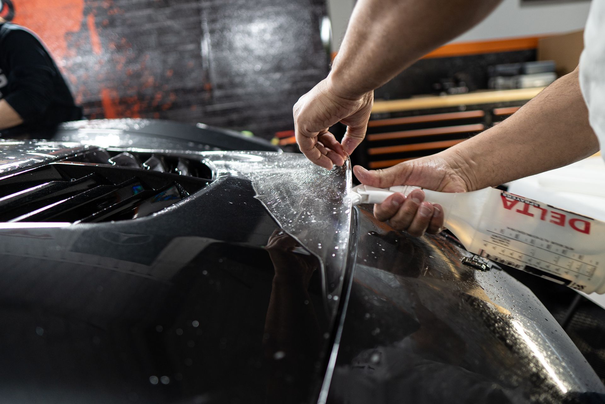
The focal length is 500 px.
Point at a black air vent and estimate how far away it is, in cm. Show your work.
Pixel: (146, 162)
Edges: (68, 158), (209, 169)
Size in the image = √((209 − 68)² + (169 − 158)²) = 141 px
Real size ≈ 23.7 cm
Distance from the camera = focal length × real size / size in the image = 500 × 23.7 / 141 = 84.0 cm
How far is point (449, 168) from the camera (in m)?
0.768
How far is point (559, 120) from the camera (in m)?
0.717
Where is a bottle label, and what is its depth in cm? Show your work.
Pixel: (541, 241)
Edges: (481, 219), (604, 269)
Size in the image = √((604 − 481)² + (269 − 219)²) = 133 px
Real size ≈ 16.5 cm
Distance from the camera = focal length × real size / size in the image = 500 × 16.5 / 133 = 62.0 cm
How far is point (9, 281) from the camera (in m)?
0.500
